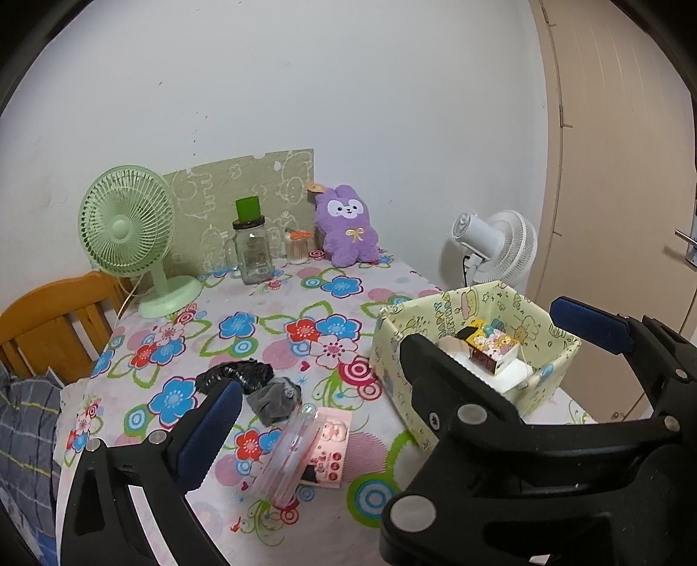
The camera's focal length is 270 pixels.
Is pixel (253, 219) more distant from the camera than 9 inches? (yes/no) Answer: Yes.
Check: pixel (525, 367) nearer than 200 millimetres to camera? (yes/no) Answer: No.
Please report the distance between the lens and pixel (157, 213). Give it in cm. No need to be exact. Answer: 36 centimetres.
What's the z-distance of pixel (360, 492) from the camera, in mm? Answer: 203 millimetres.
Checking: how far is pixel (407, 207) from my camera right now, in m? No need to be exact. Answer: 0.78 metres.
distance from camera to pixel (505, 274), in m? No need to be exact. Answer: 0.69 metres.
